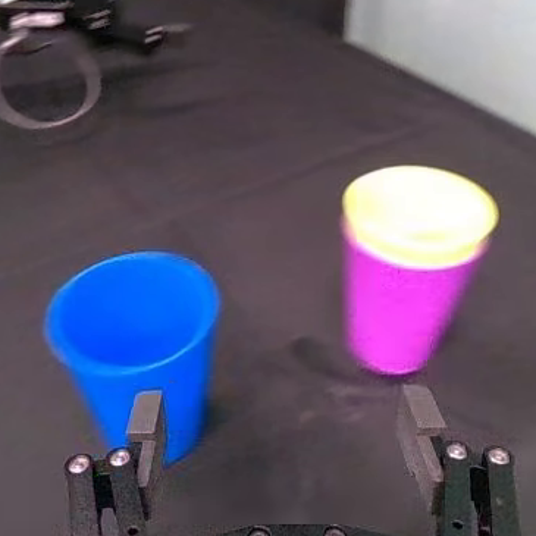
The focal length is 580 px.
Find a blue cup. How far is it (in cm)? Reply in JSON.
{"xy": [129, 325], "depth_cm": 26.8}
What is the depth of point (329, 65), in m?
0.632
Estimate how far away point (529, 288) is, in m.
0.356
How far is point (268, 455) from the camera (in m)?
0.267
